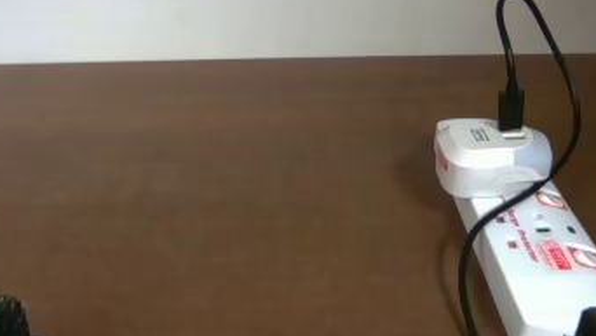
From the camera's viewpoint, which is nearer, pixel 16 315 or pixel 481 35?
pixel 16 315

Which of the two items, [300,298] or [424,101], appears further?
[424,101]

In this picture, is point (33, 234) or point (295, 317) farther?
point (33, 234)

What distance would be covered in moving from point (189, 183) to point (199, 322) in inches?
5.25

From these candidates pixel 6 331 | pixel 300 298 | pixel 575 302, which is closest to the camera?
pixel 6 331

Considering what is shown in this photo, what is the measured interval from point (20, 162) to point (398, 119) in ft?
1.041

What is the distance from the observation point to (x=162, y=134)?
48.5cm

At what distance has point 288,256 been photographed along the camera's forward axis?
0.359 m

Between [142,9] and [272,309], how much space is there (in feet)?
1.281

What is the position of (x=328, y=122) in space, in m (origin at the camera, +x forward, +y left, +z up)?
(0.500, -0.027, 0.041)

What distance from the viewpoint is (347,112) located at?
0.516 m

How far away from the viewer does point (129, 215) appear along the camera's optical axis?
1.293 ft

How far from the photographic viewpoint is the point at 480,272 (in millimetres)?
346

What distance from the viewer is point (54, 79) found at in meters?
0.584

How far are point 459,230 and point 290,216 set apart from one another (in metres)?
0.113

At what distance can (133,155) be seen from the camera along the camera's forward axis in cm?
45.9

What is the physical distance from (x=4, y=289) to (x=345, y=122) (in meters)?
0.291

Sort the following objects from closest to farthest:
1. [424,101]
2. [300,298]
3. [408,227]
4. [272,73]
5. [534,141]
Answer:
[300,298] < [534,141] < [408,227] < [424,101] < [272,73]

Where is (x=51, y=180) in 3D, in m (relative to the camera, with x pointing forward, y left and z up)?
(0.429, 0.186, -0.009)

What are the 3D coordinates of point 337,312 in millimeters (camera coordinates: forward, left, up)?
(322, -22, -80)

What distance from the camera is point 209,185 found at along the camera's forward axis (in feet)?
1.387

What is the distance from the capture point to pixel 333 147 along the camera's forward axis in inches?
18.35

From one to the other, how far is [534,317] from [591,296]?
0.037 metres
